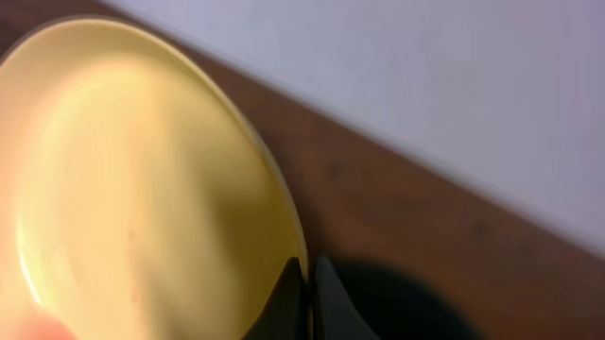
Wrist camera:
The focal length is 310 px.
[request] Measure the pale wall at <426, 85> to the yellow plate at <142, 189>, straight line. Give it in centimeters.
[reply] Approximately 36.4 cm.
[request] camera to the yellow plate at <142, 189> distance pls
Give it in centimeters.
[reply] 12.3 cm, roughly.
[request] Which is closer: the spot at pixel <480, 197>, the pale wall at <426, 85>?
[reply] Looks like the pale wall at <426, 85>.
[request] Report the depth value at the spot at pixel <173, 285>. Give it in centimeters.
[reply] Looks like 12.2 cm.
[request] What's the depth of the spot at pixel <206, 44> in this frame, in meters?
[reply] 0.427 m from the camera.
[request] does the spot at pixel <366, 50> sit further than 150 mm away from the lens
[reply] Yes
